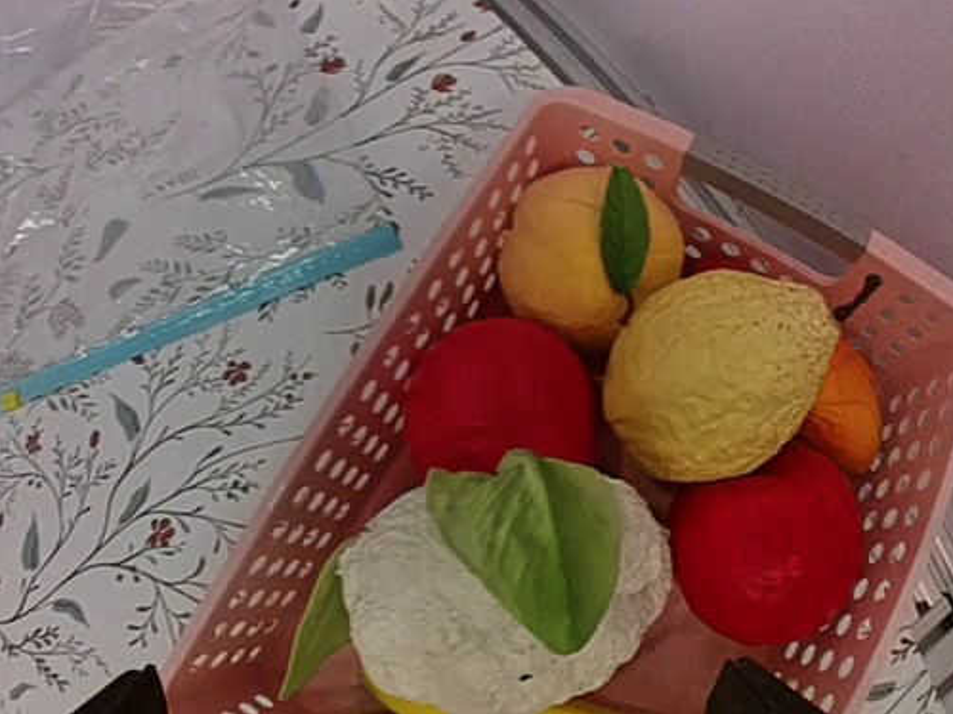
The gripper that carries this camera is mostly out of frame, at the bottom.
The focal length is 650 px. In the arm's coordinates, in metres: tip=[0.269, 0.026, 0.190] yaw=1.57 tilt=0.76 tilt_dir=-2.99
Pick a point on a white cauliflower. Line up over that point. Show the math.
White cauliflower: pixel (436, 642)
Where the gripper would land: (480, 650)
Offset right in the picture ≈ -0.012 m
Offset up in the picture ≈ 0.003 m
Picture right, in the arm's axes = (cos(yaw), sin(yaw)) = (cos(1.57), sin(1.57)) = (0.001, 1.000)
Picture up, in the arm's axes = (-sin(yaw), cos(yaw)) = (-1.000, 0.001)
Move = offset right × picture right + offset up × picture up = -0.012 × (0.001, 1.000) + 0.003 × (-1.000, 0.001) = (-0.003, -0.012) m
New position = tip + move = (0.269, 0.026) + (-0.003, -0.012) = (0.266, 0.014) m
Distance to move = √((-0.003)² + (-0.012)²) = 0.012 m
Lined up before moving (within 0.02 m)? 0.012 < 0.02, so yes
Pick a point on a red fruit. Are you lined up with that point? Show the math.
Red fruit: pixel (499, 388)
Where the gripper would land: (480, 650)
Offset right in the picture ≈ 0.008 m
Offset up in the picture ≈ 0.084 m
Picture right, in the arm's axes = (cos(yaw), sin(yaw)) = (cos(1.57), sin(1.57)) = (0.001, 1.000)
Picture up, in the arm's axes = (-sin(yaw), cos(yaw)) = (-1.000, 0.001)
Move = offset right × picture right + offset up × picture up = 0.008 × (0.001, 1.000) + 0.084 × (-1.000, 0.001) = (-0.084, 0.008) m
New position = tip + move = (0.269, 0.026) + (-0.084, 0.008) = (0.185, 0.034) m
Distance to move = √((-0.084)² + 0.008²) = 0.084 m
Lined up (within 0.02 m)? 0.084 ≥ 0.02, so no
